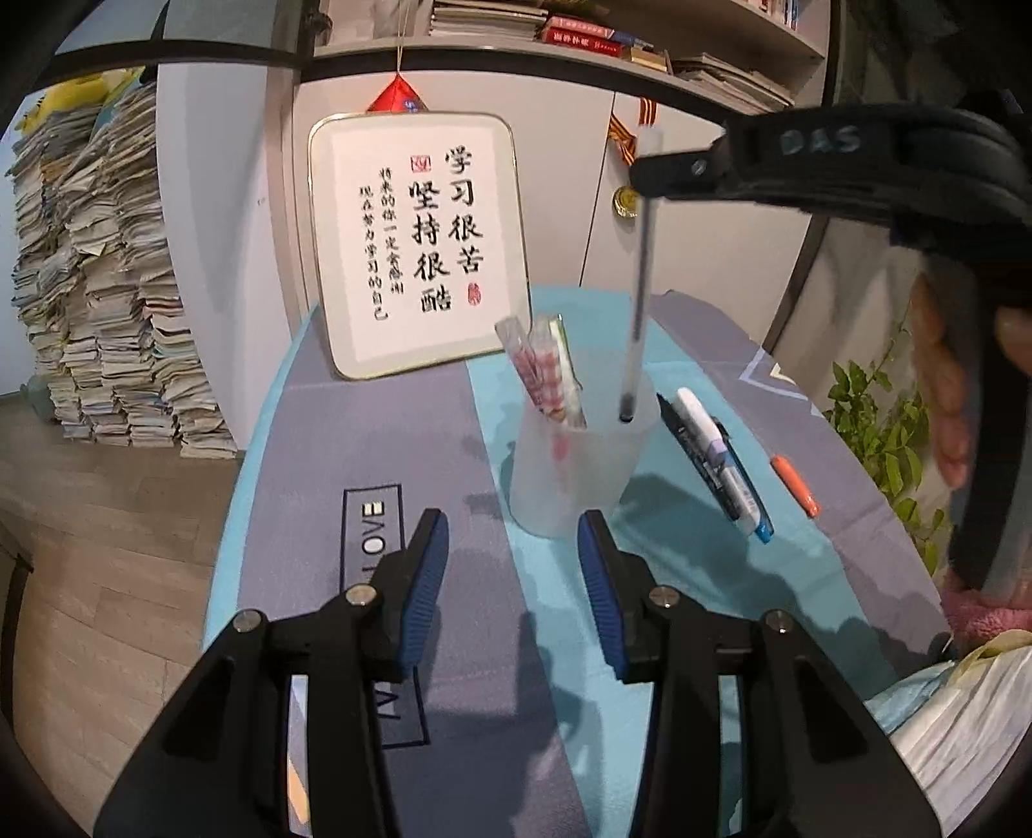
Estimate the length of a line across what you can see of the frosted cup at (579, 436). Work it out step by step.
Physical size: about 11.8 cm
Endpoints: (532, 533), (620, 353)
Apparent size = sqrt((620 - 532)^2 + (533 - 353)^2) = 200 px
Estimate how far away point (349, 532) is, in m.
0.22
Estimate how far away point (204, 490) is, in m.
0.77
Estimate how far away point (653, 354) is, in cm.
41.5
